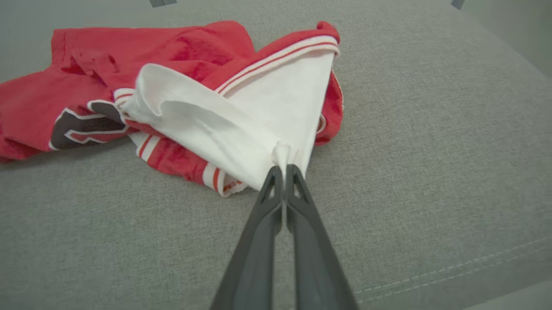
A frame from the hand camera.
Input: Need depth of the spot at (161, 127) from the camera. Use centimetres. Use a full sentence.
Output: The spot at (161, 127) has a depth from the camera of 12.7 centimetres.
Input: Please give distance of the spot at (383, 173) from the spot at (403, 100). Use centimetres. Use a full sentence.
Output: The vector from the spot at (383, 173) to the spot at (403, 100) has a length of 7.3 centimetres.
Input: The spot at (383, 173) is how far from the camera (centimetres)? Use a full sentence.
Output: Relative to the camera, the spot at (383, 173) sits at a depth of 15.8 centimetres.
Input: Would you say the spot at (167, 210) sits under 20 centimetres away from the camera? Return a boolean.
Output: True
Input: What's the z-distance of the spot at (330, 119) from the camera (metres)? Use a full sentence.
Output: In camera coordinates, the spot at (330, 119) has a depth of 0.153 metres.
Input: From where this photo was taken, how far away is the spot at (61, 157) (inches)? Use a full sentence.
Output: From where the picture was taken, the spot at (61, 157) is about 7.0 inches away.
